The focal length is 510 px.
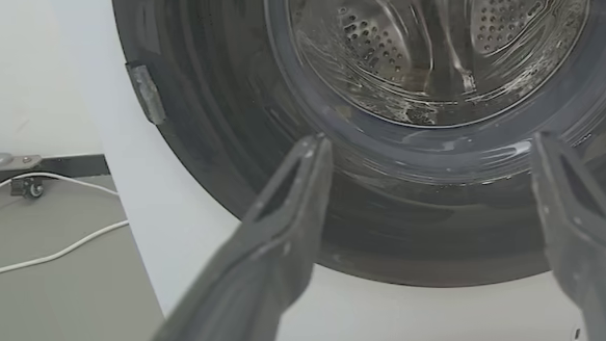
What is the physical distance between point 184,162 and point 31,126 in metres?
0.891

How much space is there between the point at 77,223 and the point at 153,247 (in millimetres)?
646

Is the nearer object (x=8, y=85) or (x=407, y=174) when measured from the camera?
(x=407, y=174)

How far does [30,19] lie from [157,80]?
79.3cm

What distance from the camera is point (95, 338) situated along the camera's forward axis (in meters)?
0.863

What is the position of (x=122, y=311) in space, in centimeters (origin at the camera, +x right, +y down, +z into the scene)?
(-26.6, 21.3, 89.9)

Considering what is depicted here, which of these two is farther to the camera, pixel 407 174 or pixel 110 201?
pixel 110 201

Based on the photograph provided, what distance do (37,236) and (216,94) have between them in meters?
0.829

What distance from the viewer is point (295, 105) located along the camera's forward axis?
0.452 metres

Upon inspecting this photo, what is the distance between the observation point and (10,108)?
1.190 metres

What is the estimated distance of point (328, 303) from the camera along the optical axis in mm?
564

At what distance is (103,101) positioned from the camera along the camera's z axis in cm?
45.7

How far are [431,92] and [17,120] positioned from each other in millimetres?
1005

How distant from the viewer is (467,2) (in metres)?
0.419

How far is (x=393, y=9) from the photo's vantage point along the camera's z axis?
1.413 feet

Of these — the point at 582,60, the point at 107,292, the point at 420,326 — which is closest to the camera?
the point at 582,60

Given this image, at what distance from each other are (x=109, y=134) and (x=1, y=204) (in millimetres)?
885

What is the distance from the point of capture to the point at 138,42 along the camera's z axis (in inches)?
15.68

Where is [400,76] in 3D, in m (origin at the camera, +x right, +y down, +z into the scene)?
(0.088, -0.086, 0.464)

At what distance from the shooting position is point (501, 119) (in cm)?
46.8

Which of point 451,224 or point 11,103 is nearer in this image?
point 451,224

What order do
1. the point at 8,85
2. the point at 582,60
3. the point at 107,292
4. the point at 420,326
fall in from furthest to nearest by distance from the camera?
the point at 8,85 > the point at 107,292 > the point at 420,326 > the point at 582,60

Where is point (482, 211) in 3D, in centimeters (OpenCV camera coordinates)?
(16.0, 3.9, 44.6)
